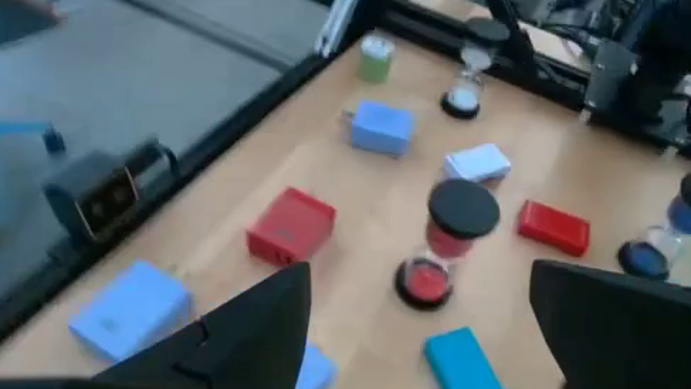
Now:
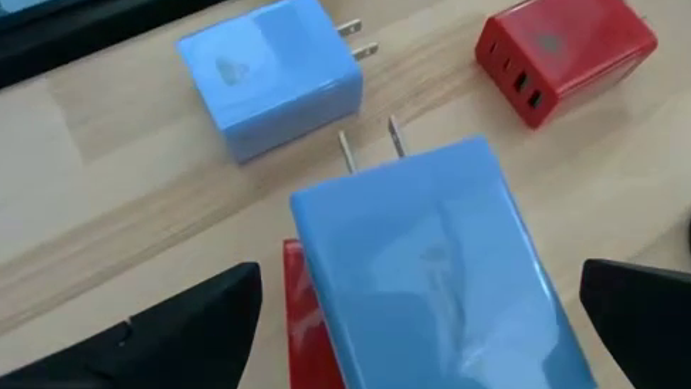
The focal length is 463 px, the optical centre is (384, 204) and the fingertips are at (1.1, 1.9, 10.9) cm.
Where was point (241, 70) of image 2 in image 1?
[111, 322]
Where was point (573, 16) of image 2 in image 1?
[290, 214]
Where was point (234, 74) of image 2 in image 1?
[108, 325]
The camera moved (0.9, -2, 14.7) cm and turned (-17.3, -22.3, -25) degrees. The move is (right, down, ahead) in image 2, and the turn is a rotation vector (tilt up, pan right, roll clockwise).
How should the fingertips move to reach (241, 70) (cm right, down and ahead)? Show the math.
In image 1: (111, 322)
Lens distortion: small
Without the rotation = (111, 322) rotated by (17.3, 22.3, 25) degrees = (321, 103)
Parallax in x = 321 - 241 = 80 px
Pixels from centre = 321 - 384 = -63 px
Depth = (focal length · move right - pixels from centre · move ahead) / parallax = (463 · 0.9 - (-63) · 14.7) / 80 = (416.7 - (-926.1)) / 80 = 1342.8 / 80 = 16.8 cm
Right of the camera = (x - centre x) · depth / focal length = (241 - 384) · 16.8 / 463 = -5.2 cm
Down from the camera = (y - centre y) · depth / focal length = (70 - 204) · 16.8 / 463 = -4.9 cm
From the fingertips = (right, down, depth) - fingertips = (-5.2, -4.9, 16.8) - (1.1, 1.9, 10.9) = (-6.3, -6.8, 5.9) cm
Would the fingertips close on that exact spot? no
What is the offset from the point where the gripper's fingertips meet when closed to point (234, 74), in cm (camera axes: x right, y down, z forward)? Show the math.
In image 1: (108, 325)
Lens distortion: small
Without the rotation = (108, 325) rotated by (17.3, 22.3, 25) degrees = (318, 104)
Parallax in x = 318 - 234 = 84 px
Pixels from centre = 318 - 384 = -66 px
Depth = (focal length · move right - pixels from centre · move ahead) / parallax = (463 · 0.9 - (-66) · 14.7) / 84 = (416.7 - (-970.2)) / 84 = 1386.9 / 84 = 16.5 cm
Right of the camera = (x - centre x) · depth / focal length = (234 - 384) · 16.5 / 463 = -5.3 cm
Down from the camera = (y - centre y) · depth / focal length = (74 - 204) · 16.5 / 463 = -4.6 cm
From the fingertips = (right, down, depth) - fingertips = (-5.3, -4.6, 16.5) - (1.1, 1.9, 10.9) = (-6.4, -6.5, 5.6) cm
Would the fingertips close on that exact spot? no
